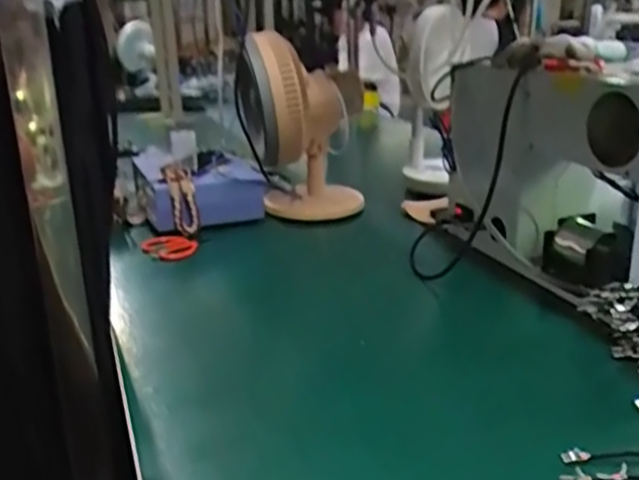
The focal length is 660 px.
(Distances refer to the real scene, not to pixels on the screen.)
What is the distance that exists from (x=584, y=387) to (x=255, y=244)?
0.569 metres

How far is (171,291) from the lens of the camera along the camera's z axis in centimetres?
99.1

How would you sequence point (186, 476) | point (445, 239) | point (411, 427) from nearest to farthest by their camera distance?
point (186, 476) → point (411, 427) → point (445, 239)

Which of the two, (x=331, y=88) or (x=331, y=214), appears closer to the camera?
(x=331, y=88)

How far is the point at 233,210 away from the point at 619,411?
2.335 feet

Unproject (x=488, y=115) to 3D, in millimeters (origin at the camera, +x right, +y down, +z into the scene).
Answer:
(243, -179, 944)

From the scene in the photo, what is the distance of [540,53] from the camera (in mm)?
874

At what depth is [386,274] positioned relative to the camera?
3.748ft

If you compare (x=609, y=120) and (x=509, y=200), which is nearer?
(x=609, y=120)

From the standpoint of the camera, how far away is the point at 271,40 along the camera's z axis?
3.433 feet

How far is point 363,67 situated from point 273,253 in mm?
1892

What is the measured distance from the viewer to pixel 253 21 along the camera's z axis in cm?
195.0

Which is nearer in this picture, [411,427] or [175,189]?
[411,427]

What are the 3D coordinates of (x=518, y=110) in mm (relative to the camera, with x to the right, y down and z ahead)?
(263, -171, 867)

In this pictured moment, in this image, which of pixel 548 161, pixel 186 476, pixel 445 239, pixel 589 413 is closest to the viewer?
pixel 186 476

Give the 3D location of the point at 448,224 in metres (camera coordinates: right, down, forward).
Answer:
(0.202, -0.025, 1.030)

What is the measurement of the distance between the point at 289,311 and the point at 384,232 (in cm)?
23.0

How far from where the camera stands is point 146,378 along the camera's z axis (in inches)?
27.15

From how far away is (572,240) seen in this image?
2.790ft

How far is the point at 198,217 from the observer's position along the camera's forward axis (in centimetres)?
107.6

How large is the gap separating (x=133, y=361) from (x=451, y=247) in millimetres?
514

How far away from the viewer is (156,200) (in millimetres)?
1085

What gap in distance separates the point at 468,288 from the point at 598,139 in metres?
0.313
